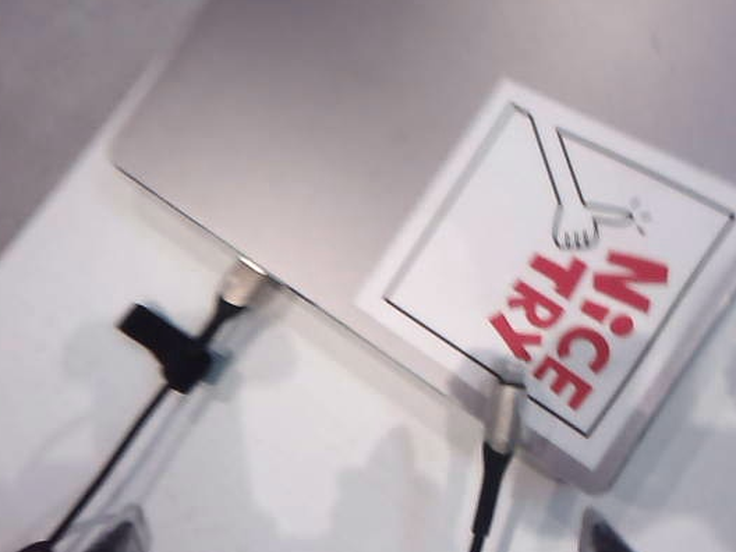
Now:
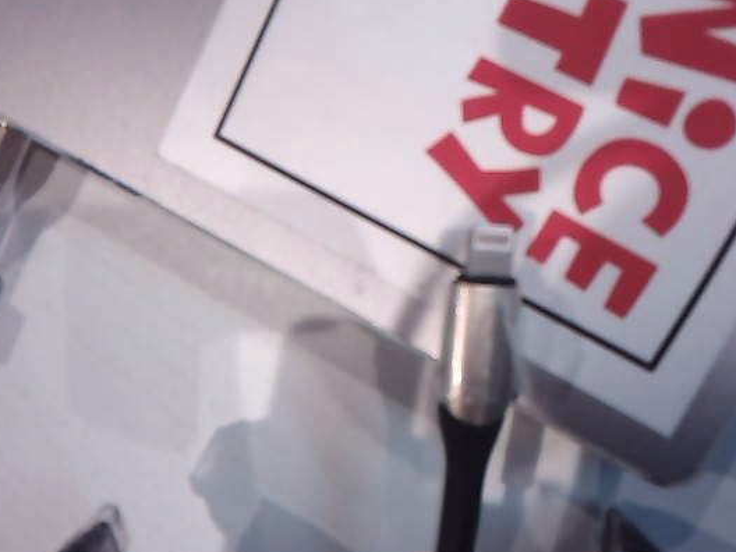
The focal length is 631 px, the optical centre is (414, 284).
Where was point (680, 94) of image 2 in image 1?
[608, 309]
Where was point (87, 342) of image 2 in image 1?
[280, 396]
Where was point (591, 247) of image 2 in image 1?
[563, 375]
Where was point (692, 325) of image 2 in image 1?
[607, 418]
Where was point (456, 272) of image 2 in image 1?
[497, 379]
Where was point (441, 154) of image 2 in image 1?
[495, 322]
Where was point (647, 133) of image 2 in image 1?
[593, 325]
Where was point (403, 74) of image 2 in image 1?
[480, 281]
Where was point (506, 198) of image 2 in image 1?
[525, 347]
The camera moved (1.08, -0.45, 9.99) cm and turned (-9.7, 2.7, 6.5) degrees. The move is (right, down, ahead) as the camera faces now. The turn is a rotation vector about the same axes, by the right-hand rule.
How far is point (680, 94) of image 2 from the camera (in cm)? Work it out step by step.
In image 1: (608, 309)
Lens distortion: small
Corrected for the turn = (608, 309) rotated by (9.7, -2.7, -6.5) degrees = (573, 182)
Disparity in x = 573 - 680 = -107 px
Pixels from centre = 573 - 414 = 159 px
Depth = (focal length · move right - pixels from centre · move ahead) / disparity = (631 · 1.08 - 159 · 9.99) / (-107) = (681.48 - 1588.41) / (-107) = -906.93 / (-107) = 8.5 cm
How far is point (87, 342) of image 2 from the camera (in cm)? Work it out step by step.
In image 1: (280, 396)
Lens distortion: small
Corrected for the turn = (280, 396) rotated by (9.7, -2.7, -6.5) degrees = (259, 305)
Disparity in x = 259 - 87 = 172 px
Pixels from centre = 259 - 414 = -155 px
Depth = (focal length · move right - pixels from centre · move ahead) / disparity = (631 · 1.08 - (-155) · 9.99) / 172 = (681.48 - (-1548.45)) / 172 = 2229.93 / 172 = 13.0 cm
